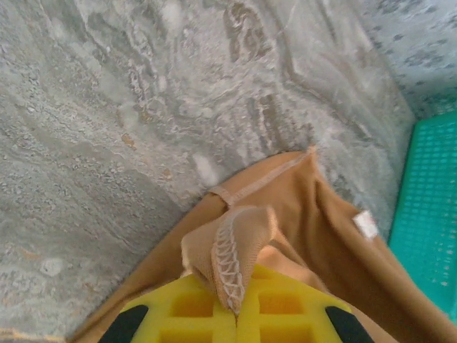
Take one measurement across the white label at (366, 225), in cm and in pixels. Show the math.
Actual size ≈ 2.6 cm
Edge pixels: (359, 213), (374, 236)
Size in the image = √((374 - 359)² + (236 - 213)²) = 27 px
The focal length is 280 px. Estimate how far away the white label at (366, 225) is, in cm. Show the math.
Distance = focal length · actual size / size in the image = 280 · 2.6 / 27 = 27.0 cm
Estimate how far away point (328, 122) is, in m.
0.321
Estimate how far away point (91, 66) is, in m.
0.158
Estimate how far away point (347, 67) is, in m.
0.338
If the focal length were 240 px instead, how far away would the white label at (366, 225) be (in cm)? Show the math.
Distance = focal length · actual size / size in the image = 240 · 2.6 / 27 = 23.1 cm
